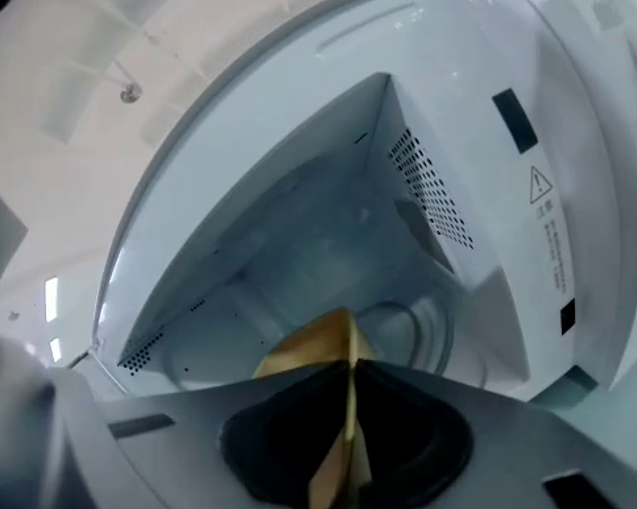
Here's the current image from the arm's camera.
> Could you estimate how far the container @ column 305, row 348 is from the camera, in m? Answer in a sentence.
The camera is separated from the container @ column 305, row 348 by 0.178 m.
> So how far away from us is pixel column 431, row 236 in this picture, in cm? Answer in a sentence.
In camera coordinates, pixel column 431, row 236 has a depth of 14.0 cm.
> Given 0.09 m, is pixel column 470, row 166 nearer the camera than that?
yes
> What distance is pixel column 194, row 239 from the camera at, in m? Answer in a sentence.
Pixel column 194, row 239 lies at roughly 0.079 m from the camera.
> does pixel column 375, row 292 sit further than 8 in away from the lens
yes
